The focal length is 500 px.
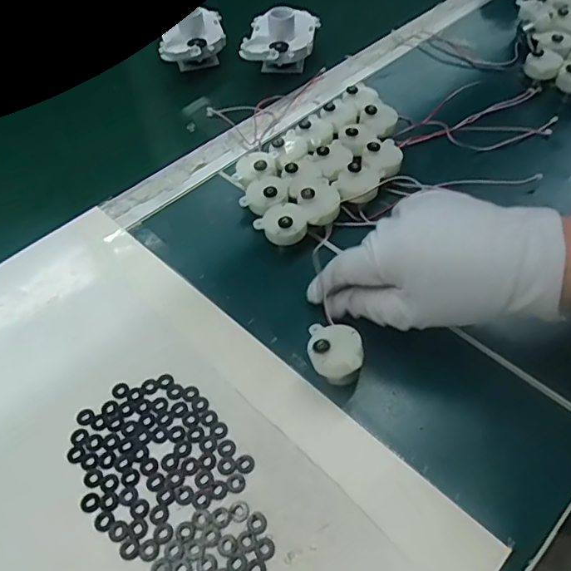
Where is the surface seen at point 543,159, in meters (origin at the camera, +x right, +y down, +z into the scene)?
(0.216, -0.106, 0.430)

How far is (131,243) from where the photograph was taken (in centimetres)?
39.1

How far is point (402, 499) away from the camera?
0.27m

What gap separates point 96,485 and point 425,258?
0.735ft

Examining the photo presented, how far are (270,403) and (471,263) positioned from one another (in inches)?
5.61

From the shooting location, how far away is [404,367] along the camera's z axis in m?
0.32

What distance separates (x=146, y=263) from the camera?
379mm

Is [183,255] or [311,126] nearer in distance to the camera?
[183,255]

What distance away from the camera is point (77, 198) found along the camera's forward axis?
1.01 meters

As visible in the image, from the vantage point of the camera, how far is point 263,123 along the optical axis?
48.6 centimetres

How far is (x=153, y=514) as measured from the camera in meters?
0.27

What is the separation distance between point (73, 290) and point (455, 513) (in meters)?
0.29

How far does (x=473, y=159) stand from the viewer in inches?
17.35

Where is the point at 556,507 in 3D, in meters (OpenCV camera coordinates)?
(0.144, 0.118, 0.267)

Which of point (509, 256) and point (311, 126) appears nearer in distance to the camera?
point (509, 256)

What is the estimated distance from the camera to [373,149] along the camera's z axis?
408 millimetres

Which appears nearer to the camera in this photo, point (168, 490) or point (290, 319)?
point (168, 490)

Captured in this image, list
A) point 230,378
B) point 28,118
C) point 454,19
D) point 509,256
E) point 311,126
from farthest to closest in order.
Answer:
point 28,118, point 454,19, point 311,126, point 230,378, point 509,256

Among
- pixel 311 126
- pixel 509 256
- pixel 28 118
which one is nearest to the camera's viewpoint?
pixel 509 256

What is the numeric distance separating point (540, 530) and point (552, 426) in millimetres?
61

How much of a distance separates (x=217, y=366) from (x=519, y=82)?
402mm

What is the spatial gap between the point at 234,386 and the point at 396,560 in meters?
0.13

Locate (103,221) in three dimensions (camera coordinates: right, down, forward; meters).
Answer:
(-0.148, -0.052, 0.408)
